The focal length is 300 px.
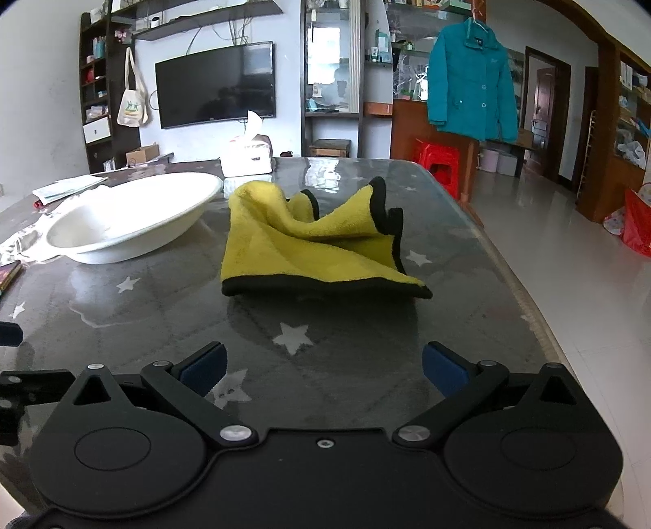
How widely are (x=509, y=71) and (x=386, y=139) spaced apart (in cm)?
113.4

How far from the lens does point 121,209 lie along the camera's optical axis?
0.359 meters

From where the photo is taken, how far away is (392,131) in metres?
2.178

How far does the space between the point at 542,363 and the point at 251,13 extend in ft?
8.855

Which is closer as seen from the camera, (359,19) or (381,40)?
(359,19)

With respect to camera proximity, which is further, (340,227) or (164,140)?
(164,140)

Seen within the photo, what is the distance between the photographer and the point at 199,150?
7.976 feet

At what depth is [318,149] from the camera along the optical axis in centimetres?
203.5

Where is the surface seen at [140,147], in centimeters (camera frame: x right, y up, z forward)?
(-174.0, 114.7, 230.5)

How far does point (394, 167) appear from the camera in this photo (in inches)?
23.08

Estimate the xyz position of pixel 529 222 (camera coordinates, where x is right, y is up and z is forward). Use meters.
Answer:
(1.856, 0.428, 2.287)

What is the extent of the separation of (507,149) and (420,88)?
2.322m

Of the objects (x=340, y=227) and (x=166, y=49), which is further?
(x=166, y=49)

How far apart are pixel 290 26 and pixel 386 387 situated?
262.8cm

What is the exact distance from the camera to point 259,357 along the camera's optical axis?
6.75 inches

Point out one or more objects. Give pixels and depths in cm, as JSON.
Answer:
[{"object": "bowl", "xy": [134, 216], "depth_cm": 35.8}, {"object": "tissue box", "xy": [248, 159], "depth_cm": 50.6}, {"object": "table", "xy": [163, 326], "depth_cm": 19.0}]

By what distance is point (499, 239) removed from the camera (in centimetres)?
195.9

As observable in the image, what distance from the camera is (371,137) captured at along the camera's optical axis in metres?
2.222
